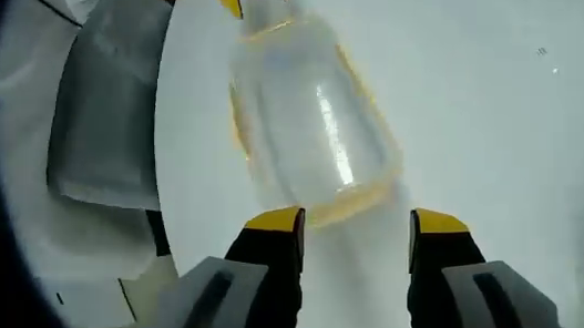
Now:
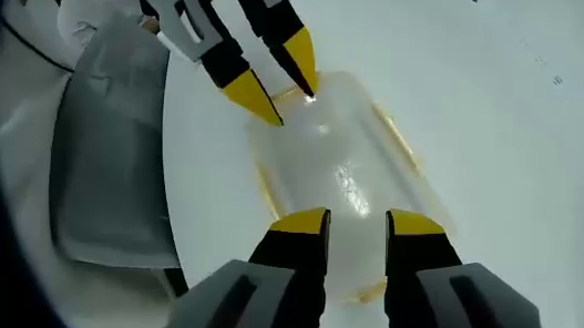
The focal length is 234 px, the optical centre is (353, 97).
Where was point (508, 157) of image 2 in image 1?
[484, 119]
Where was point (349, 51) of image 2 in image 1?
[336, 10]
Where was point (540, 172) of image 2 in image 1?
[518, 140]
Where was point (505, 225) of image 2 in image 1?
[477, 188]
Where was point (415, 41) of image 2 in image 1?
[400, 4]
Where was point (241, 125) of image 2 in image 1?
[229, 72]
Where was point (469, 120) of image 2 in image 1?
[445, 78]
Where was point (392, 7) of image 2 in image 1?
out of view
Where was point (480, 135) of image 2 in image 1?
[455, 94]
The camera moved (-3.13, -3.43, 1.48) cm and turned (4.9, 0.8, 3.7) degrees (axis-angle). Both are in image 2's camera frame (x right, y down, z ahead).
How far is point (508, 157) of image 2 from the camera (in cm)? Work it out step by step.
In image 1: (484, 119)
Lens distortion: too large to triangulate
Estimated depth: about 22.4 cm
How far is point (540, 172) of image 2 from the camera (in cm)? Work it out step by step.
In image 1: (518, 140)
Lens distortion: too large to triangulate
Estimated depth: about 20.8 cm
